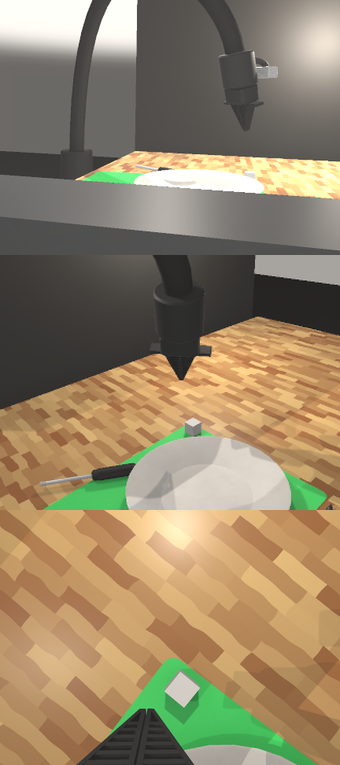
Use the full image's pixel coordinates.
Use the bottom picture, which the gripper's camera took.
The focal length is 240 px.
Q: What is the distance between the camera and the block near (181, 688)?
A: 197 mm
Q: What distance separates the spot at pixel (274, 711) from the camera?
A: 215 mm
Q: Is the gap between the camera and the spot at pixel (320, 511) smaller than 100 mm?
A: Nope
Q: Along the viewing direction, how far away is the spot at pixel (257, 600)?
A: 219 mm
Q: How far are the spot at pixel (257, 600) and the block near (181, 688) from each other?
A: 107 mm
